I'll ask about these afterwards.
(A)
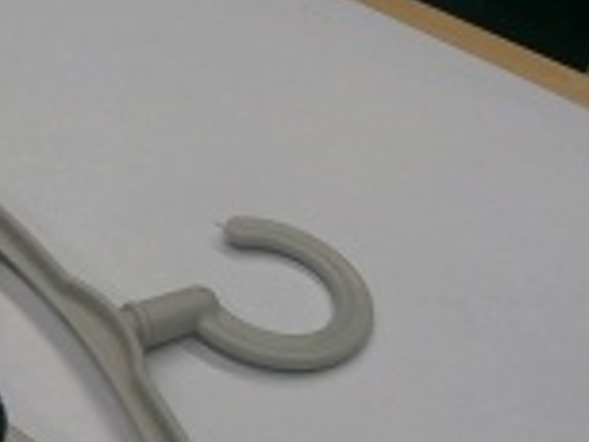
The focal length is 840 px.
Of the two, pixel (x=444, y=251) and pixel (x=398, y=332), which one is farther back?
pixel (x=444, y=251)

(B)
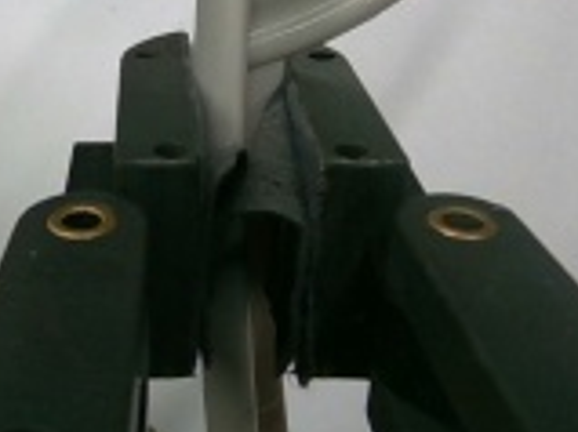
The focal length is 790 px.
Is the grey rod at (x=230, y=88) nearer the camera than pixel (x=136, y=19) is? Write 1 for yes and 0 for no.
1

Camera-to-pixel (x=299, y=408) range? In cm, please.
roughly 20.6 cm

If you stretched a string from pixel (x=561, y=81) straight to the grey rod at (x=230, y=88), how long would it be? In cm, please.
roughly 15.5 cm

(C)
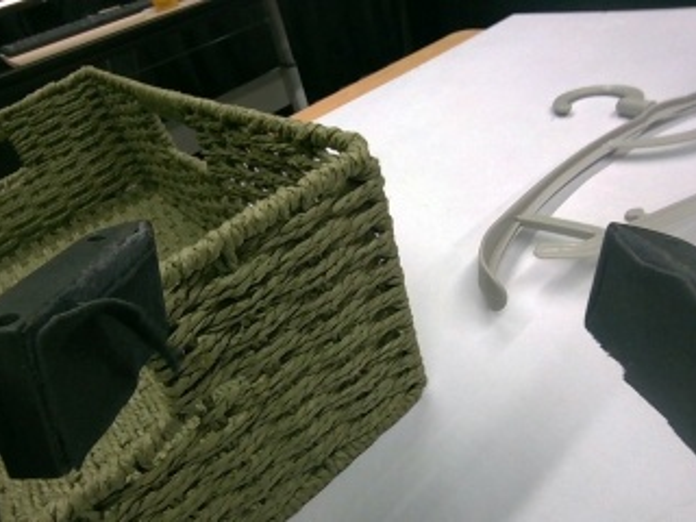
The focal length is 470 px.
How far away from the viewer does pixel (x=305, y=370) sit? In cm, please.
roughly 16.3 cm

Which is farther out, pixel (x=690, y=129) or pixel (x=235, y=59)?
pixel (x=235, y=59)

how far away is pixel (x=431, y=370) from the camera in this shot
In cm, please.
roughly 21.9 cm

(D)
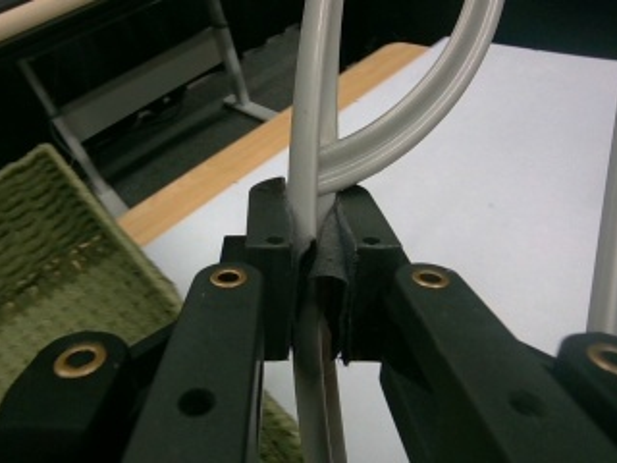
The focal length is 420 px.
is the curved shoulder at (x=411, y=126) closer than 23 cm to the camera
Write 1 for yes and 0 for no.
1

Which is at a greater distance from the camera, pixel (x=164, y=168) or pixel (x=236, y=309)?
pixel (x=164, y=168)

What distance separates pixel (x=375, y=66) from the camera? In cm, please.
roughly 64.2 cm

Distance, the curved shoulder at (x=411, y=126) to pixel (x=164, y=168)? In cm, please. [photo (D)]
roughly 166.4 cm

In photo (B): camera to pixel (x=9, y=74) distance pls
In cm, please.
roughly 28.1 cm

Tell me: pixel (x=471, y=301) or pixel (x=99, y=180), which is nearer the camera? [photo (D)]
pixel (x=471, y=301)

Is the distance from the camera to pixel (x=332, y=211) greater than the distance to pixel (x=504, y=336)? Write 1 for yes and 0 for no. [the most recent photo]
1

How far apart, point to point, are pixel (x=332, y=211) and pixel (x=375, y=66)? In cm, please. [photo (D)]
roughly 59.6 cm

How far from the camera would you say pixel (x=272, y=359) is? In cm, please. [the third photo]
roughly 15.2 cm

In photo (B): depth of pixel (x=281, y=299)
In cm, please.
roughly 9.5 cm

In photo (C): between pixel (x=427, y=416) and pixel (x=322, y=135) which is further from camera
pixel (x=427, y=416)

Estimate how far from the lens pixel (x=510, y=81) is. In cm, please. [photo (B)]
roughly 23.2 cm

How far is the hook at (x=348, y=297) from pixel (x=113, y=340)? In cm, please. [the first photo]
roughly 7.7 cm

